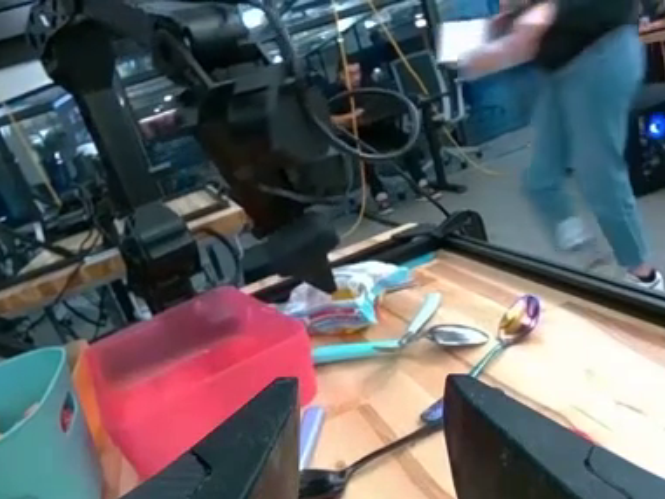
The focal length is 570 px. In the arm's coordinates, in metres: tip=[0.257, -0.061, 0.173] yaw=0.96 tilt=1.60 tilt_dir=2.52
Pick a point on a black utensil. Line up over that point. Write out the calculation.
Black utensil: pixel (322, 480)
Where the gripper would land: below the image
Offset right in the image ~ -0.074 m
Offset up in the image ~ 0.234 m
Image right, in the arm's axes = (cos(yaw), sin(yaw)) = (cos(0.96), sin(0.96)) = (0.574, 0.819)
Image up, in the arm's axes = (-sin(yaw), cos(yaw)) = (-0.819, 0.574)
Move = offset right * image right + offset up * image up = -0.074 * (0.574, 0.819) + 0.234 * (-0.819, 0.574) = (-0.234, 0.074) m
Goal = tip + move = (0.257, -0.061) + (-0.234, 0.074) = (0.023, 0.013) m
Length of the move = sqrt((-0.234)**2 + 0.074**2) = 0.245 m
Lined up already (within 0.02 m)? 0.245 >= 0.02, so no
